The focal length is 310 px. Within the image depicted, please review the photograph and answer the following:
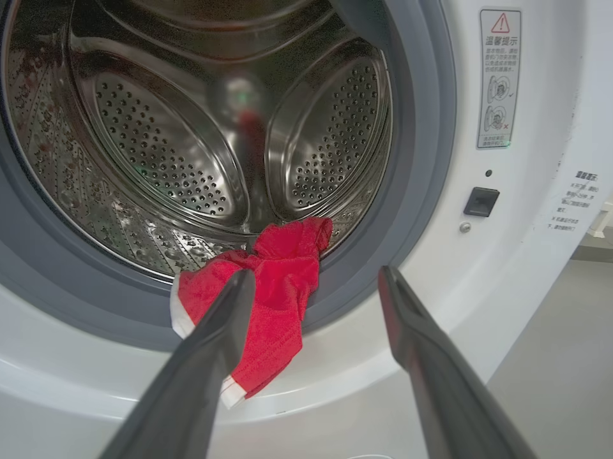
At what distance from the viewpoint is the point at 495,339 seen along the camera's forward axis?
28.0 cm

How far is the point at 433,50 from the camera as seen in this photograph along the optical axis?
0.17 metres

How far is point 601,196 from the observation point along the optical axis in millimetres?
208

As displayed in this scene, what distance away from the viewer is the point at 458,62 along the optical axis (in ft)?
0.57

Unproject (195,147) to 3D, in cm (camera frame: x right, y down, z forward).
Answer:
(-18.5, -13.8, 52.9)

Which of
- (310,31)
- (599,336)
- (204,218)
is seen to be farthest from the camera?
(599,336)

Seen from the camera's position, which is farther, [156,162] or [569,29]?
[156,162]

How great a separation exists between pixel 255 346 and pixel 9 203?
0.655 ft

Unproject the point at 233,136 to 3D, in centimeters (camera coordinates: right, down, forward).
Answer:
(-12.1, -15.6, 52.3)

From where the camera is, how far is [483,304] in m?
0.25

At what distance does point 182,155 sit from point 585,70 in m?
0.53

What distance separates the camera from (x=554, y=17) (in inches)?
6.19

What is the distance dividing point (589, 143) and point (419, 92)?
12.1cm

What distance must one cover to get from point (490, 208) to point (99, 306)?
302 millimetres

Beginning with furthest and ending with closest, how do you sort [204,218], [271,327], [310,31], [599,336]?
[599,336]
[204,218]
[310,31]
[271,327]

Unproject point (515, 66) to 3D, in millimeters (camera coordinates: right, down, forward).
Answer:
(127, -99, 175)

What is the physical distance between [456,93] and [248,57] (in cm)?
38.2

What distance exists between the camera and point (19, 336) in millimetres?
237

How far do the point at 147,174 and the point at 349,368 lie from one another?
0.46 meters

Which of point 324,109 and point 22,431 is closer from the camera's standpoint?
point 22,431

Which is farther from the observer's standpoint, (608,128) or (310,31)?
(310,31)

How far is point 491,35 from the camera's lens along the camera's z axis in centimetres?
16.6

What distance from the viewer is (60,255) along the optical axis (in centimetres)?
24.7
